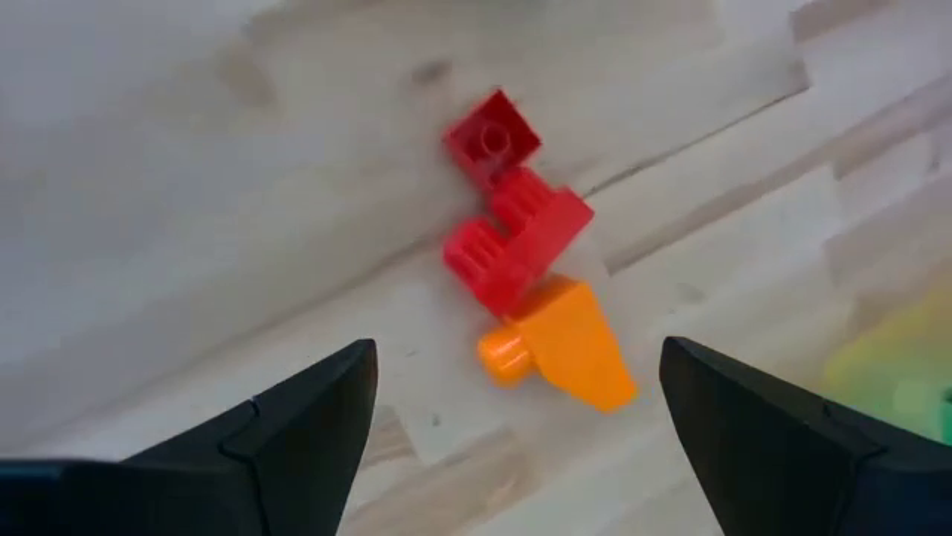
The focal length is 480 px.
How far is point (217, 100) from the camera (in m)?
0.200
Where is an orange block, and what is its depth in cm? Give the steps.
Location: (554, 340)
Edge pixels: (499, 383), (610, 330)
Apparent span = sqrt((610 - 499)^2 + (383 - 330)^2) = 123 px
Physical span: about 5.7 cm
Distance = focal length * physical span / apparent span = 480 * 5.7 / 123 = 22.2 cm
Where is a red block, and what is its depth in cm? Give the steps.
Location: (491, 142)
Edge pixels: (462, 167), (523, 117)
Apparent span = sqrt((523 - 462)^2 + (167 - 117)^2) = 79 px
Physical span: about 3.4 cm
Distance = focal length * physical span / apparent span = 480 * 3.4 / 79 = 20.7 cm
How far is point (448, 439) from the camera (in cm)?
24.2
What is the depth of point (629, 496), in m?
0.273
